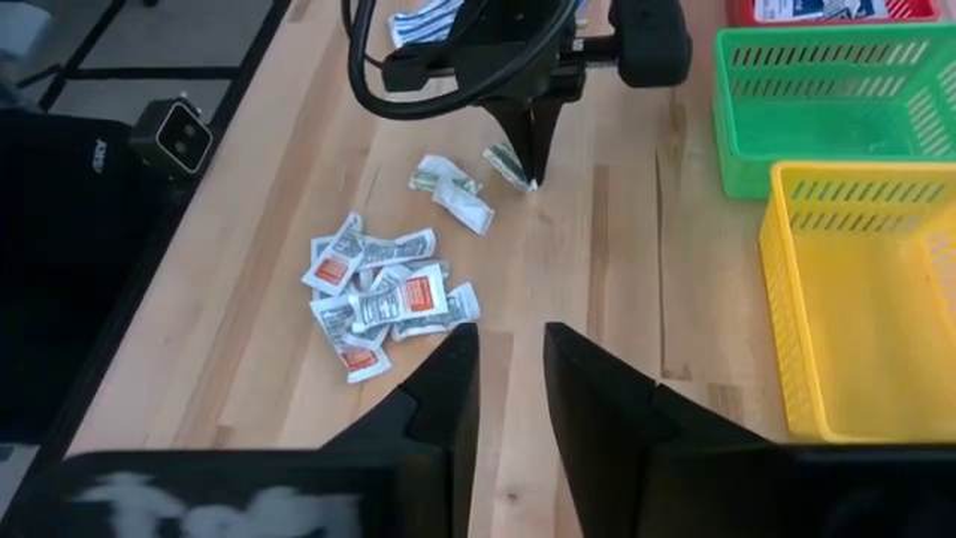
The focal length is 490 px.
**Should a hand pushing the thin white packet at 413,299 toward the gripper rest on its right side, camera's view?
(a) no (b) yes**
a

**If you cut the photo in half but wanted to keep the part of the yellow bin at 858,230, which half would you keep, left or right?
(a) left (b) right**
b

